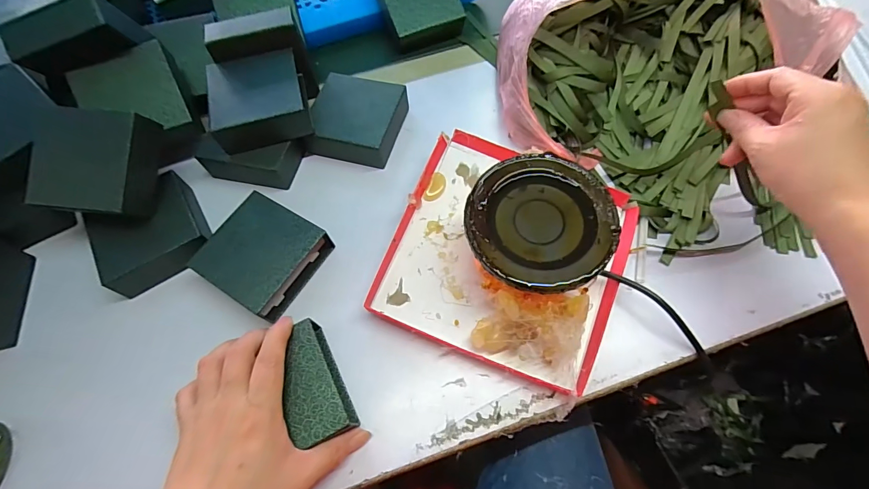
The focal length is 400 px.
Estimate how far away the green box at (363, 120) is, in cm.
44.0
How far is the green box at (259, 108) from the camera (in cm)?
41.8
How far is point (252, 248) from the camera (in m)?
0.36
